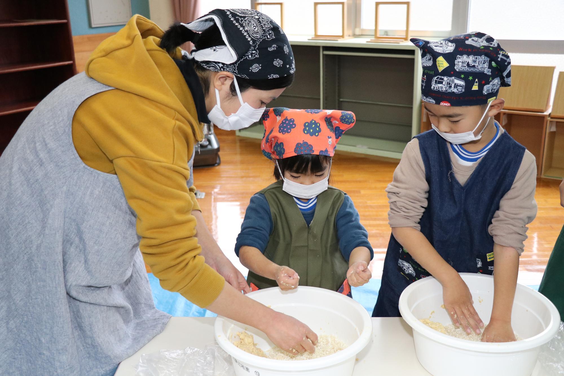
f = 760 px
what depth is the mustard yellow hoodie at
1.57 metres
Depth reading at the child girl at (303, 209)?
2.28 metres
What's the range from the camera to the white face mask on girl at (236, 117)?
1.84 metres
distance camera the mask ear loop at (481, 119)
1.92 metres
